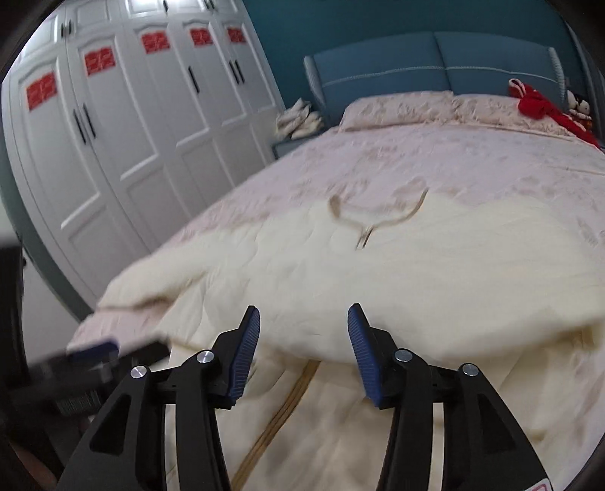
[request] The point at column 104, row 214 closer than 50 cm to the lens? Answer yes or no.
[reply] No.
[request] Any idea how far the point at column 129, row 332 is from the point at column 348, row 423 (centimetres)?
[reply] About 41.3 cm.
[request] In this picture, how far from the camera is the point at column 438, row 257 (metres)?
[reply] About 0.238 m.
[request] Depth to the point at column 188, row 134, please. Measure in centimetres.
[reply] About 116.0 cm.
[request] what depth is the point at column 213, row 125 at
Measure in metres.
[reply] About 1.305 m.
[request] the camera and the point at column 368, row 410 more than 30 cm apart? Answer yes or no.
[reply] No.
